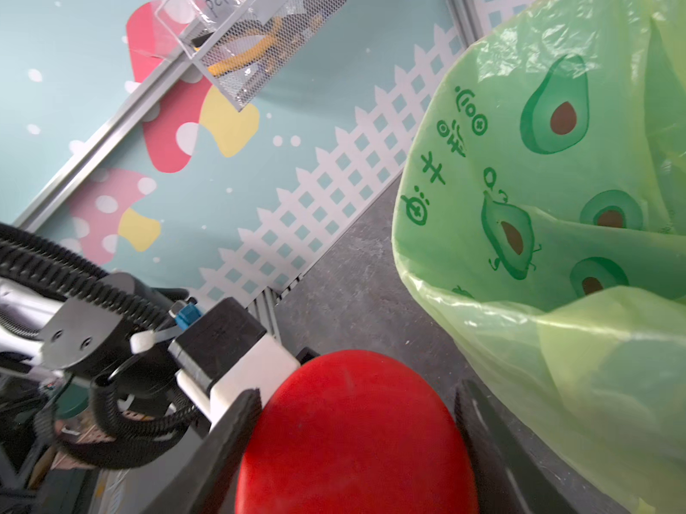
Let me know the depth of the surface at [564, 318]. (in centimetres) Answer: 8.3 centimetres
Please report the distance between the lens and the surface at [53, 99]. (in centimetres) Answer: 45.6 centimetres
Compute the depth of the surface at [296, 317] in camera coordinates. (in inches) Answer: 23.6 inches
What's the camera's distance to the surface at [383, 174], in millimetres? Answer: 727 millimetres
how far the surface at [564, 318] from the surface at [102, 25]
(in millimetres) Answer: 661 millimetres
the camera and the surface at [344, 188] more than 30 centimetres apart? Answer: yes
